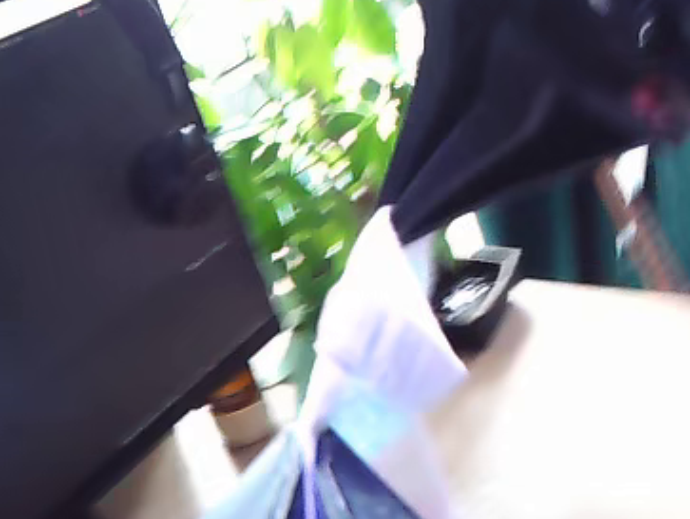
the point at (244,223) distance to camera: 68.4cm
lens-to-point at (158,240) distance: 61.3cm
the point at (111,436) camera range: 59.0cm
